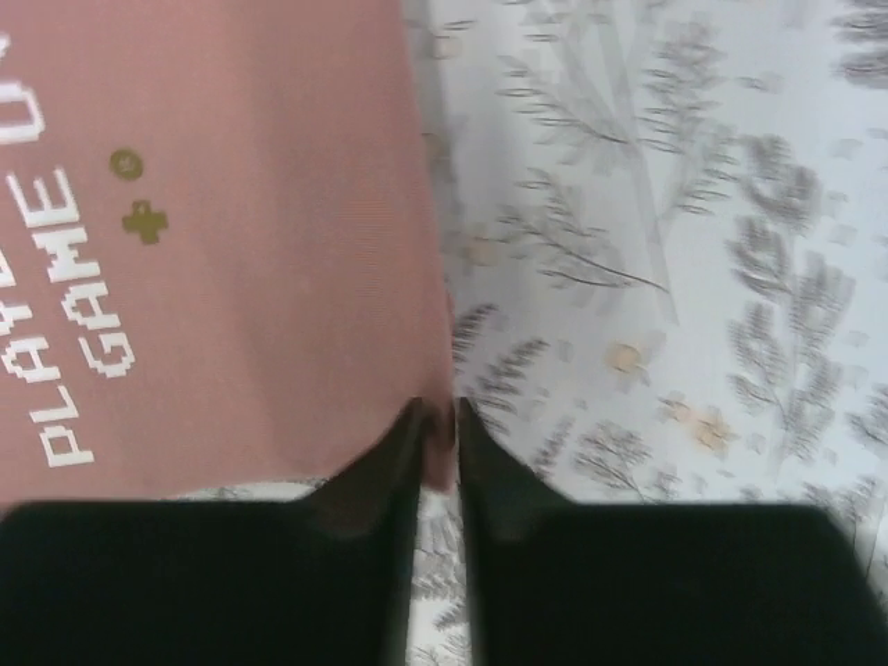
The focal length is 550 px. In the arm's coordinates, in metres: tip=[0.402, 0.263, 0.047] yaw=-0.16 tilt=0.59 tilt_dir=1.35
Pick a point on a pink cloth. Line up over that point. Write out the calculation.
Pink cloth: pixel (244, 340)
Spot straight below the gripper: (438, 395)
Error right in the image ≈ -0.054 m
Error up in the image ≈ 0.018 m
Image right, in the arm's axes = (cos(yaw), sin(yaw)) = (cos(-0.16), sin(-0.16)) = (0.987, -0.159)
Image up, in the arm's axes = (-sin(yaw), cos(yaw)) = (0.159, 0.987)
Move = error right × image right + error up × image up = -0.054 × (0.987, -0.159) + 0.018 × (0.159, 0.987) = (-0.050, 0.026) m
Goal = tip + move = (0.402, 0.263) + (-0.050, 0.026) = (0.352, 0.289) m
Length of the move = √((-0.050)² + 0.026²) = 0.056 m
Lined up already (within 0.02 m)? 0.056 ≥ 0.02, so no
